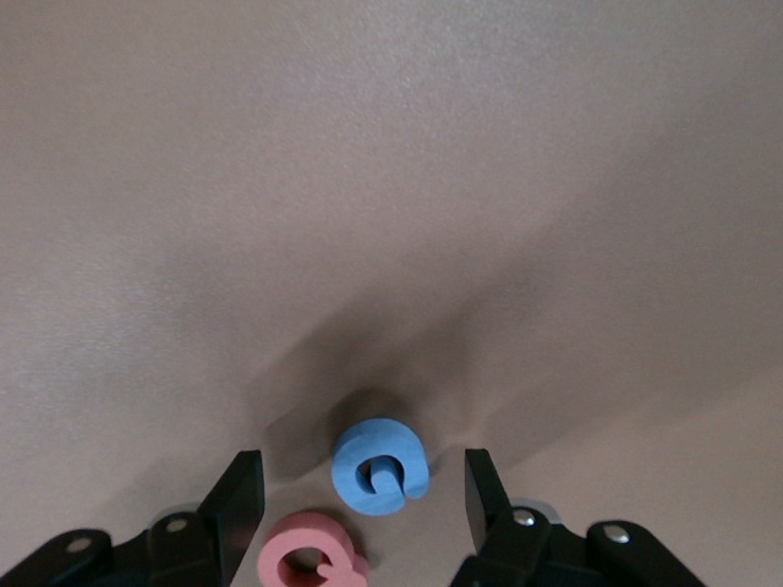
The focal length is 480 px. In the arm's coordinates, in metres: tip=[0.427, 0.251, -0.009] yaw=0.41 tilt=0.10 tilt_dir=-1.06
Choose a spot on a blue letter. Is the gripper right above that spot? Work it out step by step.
Blue letter: pixel (382, 464)
Where the gripper would land: (363, 467)
Error right in the picture ≈ 0.007 m
Error up in the picture ≈ 0.009 m
Picture right, in the arm's axes = (cos(yaw), sin(yaw)) = (cos(0.41), sin(0.41)) = (0.917, 0.399)
Picture up, in the arm's axes = (-sin(yaw), cos(yaw)) = (-0.399, 0.917)
Move = error right * picture right + error up * picture up = 0.007 * (0.917, 0.399) + 0.009 * (-0.399, 0.917) = (0.003, 0.011) m
Goal = tip + move = (0.427, 0.251) + (0.003, 0.011) = (0.430, 0.262) m
Length of the move = sqrt(0.003^2 + 0.011^2) = 0.011 m
Lined up (within 0.02 m)? 0.011 < 0.02, so yes
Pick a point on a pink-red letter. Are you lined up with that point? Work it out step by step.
Pink-red letter: pixel (313, 555)
Where the gripper would land: (363, 467)
Error right in the picture ≈ -0.018 m
Error up in the picture ≈ -0.034 m
Picture right, in the arm's axes = (cos(yaw), sin(yaw)) = (cos(0.41), sin(0.41)) = (0.917, 0.399)
Picture up, in the arm's axes = (-sin(yaw), cos(yaw)) = (-0.399, 0.917)
Move = error right * picture right + error up * picture up = -0.018 * (0.917, 0.399) + (-0.034) * (-0.399, 0.917) = (-0.003, -0.038) m
Goal = tip + move = (0.427, 0.251) + (-0.003, -0.038) = (0.424, 0.213) m
Length of the move = sqrt((-0.003)^2 + (-0.038)^2) = 0.038 m
Lined up (within 0.02 m)? 0.038 >= 0.02, so no
